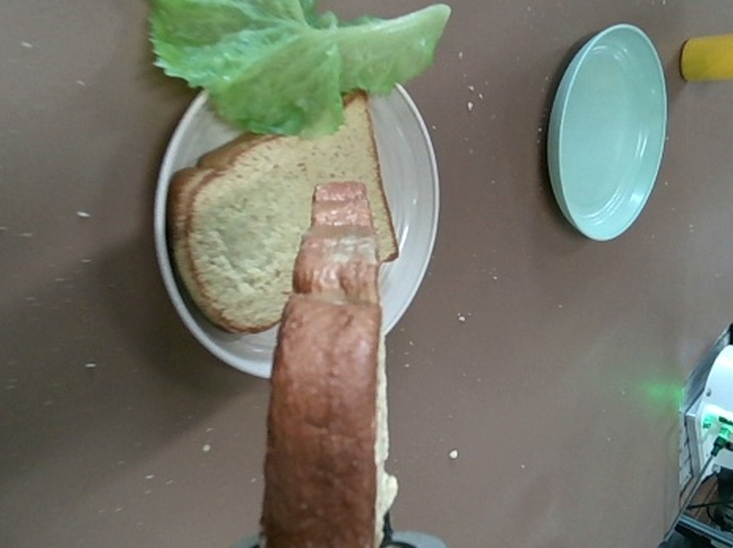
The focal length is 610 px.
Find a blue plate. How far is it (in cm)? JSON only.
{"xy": [609, 109], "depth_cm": 59.5}
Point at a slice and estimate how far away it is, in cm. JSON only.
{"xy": [241, 203], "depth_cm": 33.3}
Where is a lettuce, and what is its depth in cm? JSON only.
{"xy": [238, 27], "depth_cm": 31.4}
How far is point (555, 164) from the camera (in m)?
0.536
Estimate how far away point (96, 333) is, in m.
0.313
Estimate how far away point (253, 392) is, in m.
0.387
